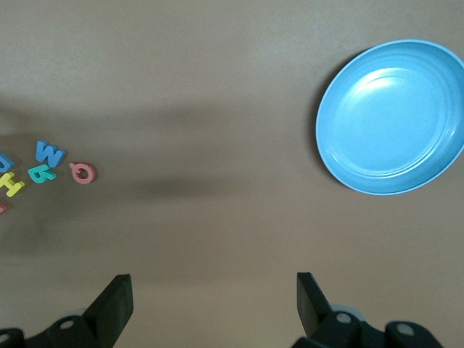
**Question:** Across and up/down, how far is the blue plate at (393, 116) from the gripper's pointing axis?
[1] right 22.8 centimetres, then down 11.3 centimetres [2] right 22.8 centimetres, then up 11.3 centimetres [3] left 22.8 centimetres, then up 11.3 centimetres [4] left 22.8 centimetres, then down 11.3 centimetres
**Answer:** 2

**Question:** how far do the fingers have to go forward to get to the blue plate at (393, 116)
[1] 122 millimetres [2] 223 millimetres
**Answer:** 2

